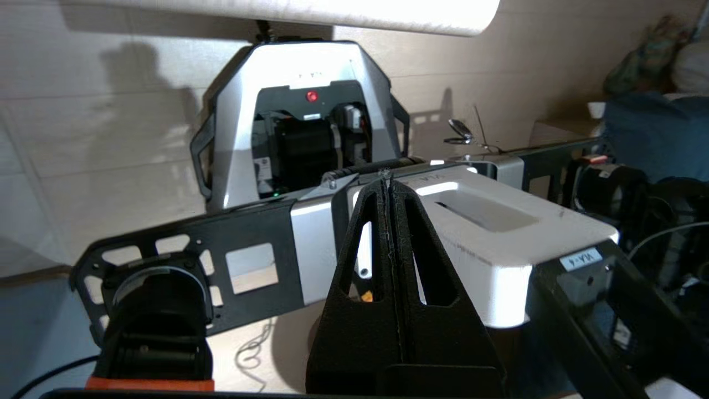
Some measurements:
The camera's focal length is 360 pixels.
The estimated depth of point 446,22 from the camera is 40.8 cm.
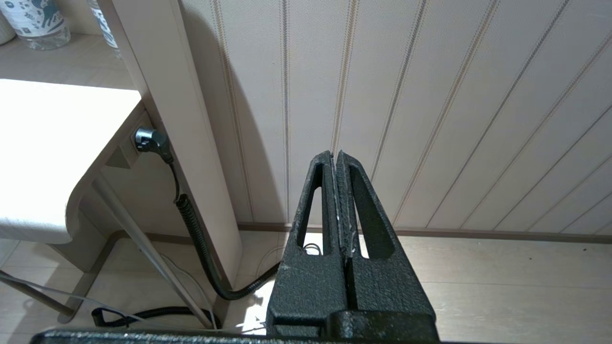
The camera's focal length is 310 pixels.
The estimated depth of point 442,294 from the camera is 97.8 cm.
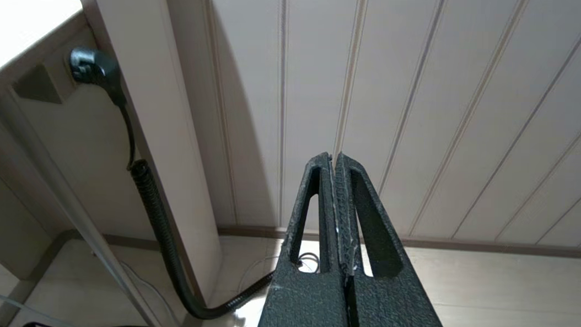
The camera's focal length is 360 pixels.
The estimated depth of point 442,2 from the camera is 51.1 cm.
